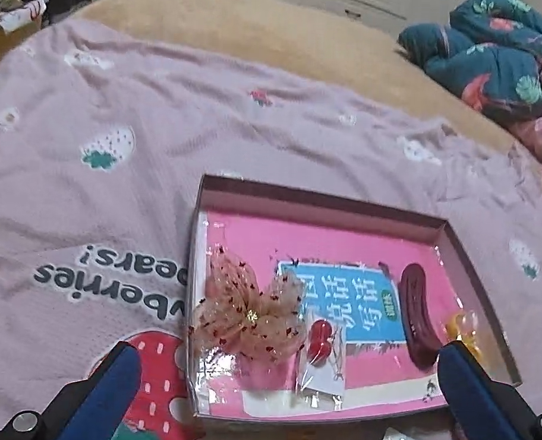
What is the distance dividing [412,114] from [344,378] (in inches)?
27.12

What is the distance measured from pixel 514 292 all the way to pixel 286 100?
456 millimetres

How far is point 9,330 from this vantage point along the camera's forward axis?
21.1cm

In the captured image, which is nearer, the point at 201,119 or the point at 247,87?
the point at 201,119

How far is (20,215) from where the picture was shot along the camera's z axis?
27.6 centimetres

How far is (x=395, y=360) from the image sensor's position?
29.6 cm

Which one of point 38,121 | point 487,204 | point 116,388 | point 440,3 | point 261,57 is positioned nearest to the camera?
point 116,388

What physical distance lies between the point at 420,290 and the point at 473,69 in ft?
3.526

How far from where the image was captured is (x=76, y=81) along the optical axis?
0.457 metres

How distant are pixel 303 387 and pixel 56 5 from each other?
215.9 cm

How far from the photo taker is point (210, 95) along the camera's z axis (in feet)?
1.681

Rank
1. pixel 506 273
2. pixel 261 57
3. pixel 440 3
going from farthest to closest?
pixel 440 3, pixel 261 57, pixel 506 273

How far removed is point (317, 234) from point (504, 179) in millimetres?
506

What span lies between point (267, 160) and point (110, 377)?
14.58 inches

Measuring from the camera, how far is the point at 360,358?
28.7 cm

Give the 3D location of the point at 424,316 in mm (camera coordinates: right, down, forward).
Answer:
(152, 95, 331)

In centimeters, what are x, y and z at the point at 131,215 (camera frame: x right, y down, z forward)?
(-12.7, -0.6, 31.7)

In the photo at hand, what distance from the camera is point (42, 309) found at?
9.19 inches

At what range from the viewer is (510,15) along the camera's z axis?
3.442 feet

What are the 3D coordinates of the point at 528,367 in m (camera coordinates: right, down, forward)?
(0.299, 0.167, 0.322)

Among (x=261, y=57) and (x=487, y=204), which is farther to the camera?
(x=261, y=57)

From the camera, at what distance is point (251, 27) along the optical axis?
37.04 inches

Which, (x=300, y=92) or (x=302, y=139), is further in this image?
(x=300, y=92)
